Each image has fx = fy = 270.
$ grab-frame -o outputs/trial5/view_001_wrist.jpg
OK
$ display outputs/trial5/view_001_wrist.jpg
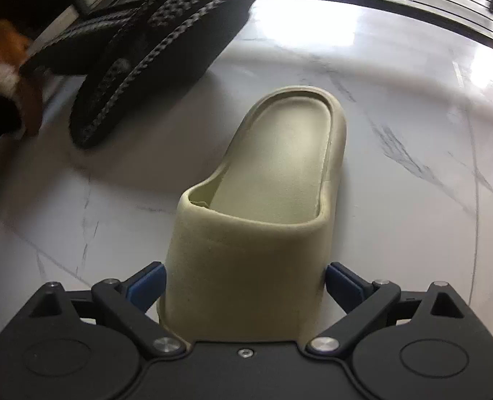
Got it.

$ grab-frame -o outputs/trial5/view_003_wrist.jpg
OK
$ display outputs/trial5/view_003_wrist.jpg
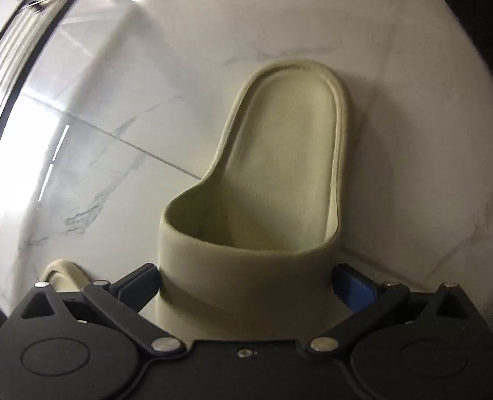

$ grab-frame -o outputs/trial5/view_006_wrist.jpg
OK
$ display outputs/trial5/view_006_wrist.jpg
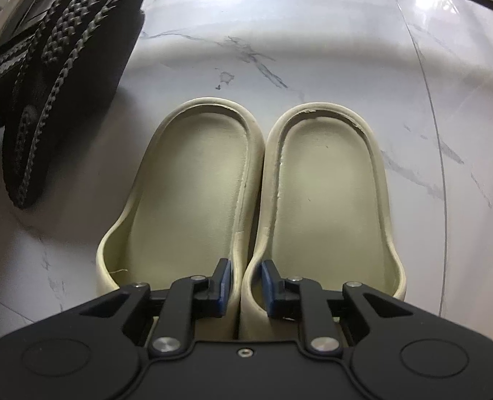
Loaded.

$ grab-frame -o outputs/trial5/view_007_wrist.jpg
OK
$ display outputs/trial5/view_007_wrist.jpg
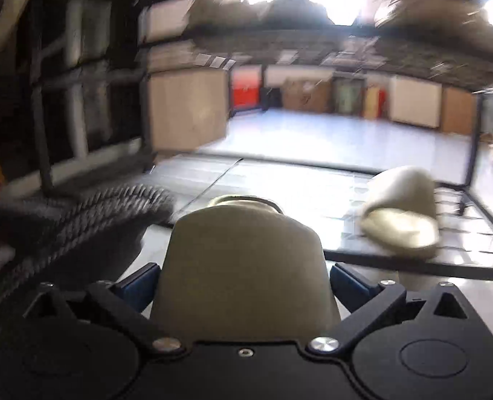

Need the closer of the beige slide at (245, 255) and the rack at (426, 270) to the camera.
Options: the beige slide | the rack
the beige slide
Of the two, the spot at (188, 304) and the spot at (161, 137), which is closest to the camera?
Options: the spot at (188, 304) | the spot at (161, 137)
the spot at (188, 304)
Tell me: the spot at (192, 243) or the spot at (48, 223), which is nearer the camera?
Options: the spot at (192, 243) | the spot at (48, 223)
the spot at (192, 243)
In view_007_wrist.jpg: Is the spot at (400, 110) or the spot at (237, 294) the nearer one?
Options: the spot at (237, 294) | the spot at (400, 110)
the spot at (237, 294)
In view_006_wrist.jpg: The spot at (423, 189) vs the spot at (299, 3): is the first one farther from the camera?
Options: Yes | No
No
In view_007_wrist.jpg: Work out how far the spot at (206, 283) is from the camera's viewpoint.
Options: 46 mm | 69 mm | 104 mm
104 mm
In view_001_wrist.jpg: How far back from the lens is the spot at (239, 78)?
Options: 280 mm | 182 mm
280 mm
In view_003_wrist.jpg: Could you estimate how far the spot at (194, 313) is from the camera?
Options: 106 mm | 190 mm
106 mm
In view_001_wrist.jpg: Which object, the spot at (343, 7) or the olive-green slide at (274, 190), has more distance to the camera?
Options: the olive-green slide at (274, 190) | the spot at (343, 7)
the spot at (343, 7)
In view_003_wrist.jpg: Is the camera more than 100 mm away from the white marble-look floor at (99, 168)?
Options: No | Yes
Yes
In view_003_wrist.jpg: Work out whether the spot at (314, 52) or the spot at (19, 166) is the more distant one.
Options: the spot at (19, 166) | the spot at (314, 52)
the spot at (19, 166)
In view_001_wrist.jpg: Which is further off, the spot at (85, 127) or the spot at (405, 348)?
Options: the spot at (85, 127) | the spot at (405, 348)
the spot at (85, 127)
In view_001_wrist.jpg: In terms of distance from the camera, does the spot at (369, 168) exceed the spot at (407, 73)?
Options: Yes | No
No
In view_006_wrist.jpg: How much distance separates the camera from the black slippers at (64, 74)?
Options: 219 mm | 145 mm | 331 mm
145 mm
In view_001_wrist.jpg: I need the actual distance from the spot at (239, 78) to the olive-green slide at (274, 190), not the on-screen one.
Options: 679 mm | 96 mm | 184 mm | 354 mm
184 mm
